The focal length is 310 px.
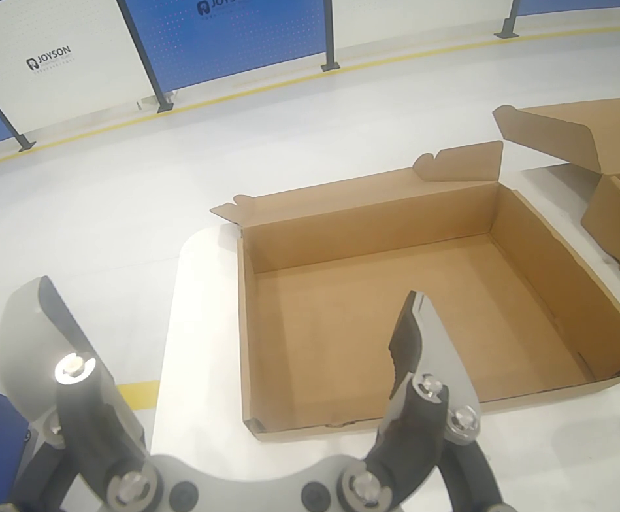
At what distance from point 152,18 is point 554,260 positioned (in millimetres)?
3089

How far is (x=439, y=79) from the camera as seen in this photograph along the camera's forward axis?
2542mm

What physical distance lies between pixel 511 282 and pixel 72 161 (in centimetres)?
306.6

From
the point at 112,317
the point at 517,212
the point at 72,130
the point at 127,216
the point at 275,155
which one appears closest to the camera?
the point at 517,212

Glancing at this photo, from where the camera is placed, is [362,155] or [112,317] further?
[362,155]

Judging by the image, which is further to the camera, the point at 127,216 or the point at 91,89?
the point at 91,89

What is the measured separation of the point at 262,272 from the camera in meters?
0.412

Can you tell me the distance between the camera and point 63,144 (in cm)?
262.9

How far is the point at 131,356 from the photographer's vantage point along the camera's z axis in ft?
3.707

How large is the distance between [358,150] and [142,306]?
59.26 inches

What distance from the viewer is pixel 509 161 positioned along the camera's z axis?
571 mm

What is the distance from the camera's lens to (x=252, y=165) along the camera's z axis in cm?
199.4

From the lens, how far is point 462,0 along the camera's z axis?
2733 mm

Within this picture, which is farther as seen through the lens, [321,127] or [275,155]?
[321,127]

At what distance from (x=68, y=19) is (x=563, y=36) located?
163.27 inches

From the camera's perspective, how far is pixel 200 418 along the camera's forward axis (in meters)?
0.289

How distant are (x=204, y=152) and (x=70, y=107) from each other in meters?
1.698

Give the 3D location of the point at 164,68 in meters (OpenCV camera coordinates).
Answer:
(-1.256, -1.641, 2.624)

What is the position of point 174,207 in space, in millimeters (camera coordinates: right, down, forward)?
(-798, -292, 1772)

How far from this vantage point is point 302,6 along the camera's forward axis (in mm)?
2519

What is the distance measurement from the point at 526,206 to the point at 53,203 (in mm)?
2600

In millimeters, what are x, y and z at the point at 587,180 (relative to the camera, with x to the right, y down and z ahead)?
(391, -106, 494)

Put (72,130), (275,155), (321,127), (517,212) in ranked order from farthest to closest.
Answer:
(72,130), (321,127), (275,155), (517,212)
